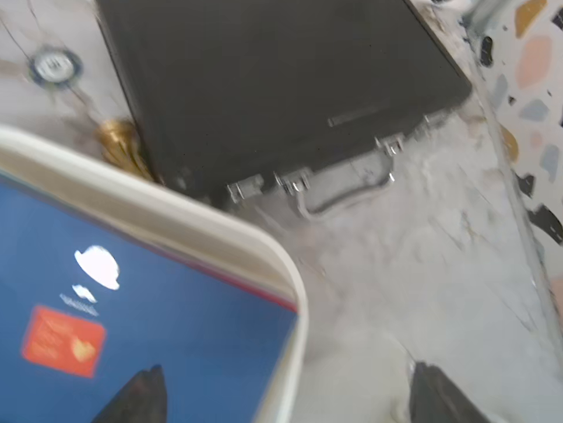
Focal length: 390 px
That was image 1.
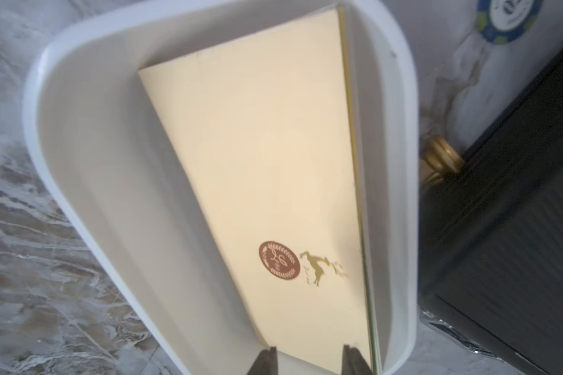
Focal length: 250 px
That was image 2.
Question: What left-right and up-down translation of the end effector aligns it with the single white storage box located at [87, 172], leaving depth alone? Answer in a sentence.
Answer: The offset is 10.6cm left and 5.5cm up.

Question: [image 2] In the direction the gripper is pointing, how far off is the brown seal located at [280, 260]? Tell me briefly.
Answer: The brown seal located at [280, 260]: 6.9cm.

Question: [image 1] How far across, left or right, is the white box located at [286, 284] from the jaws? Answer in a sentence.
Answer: That's 0.3cm left.

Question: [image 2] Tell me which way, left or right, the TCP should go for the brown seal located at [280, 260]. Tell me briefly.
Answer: From what I can see, left.

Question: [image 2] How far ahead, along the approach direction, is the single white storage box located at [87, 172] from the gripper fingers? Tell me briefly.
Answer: Approximately 5.1cm.

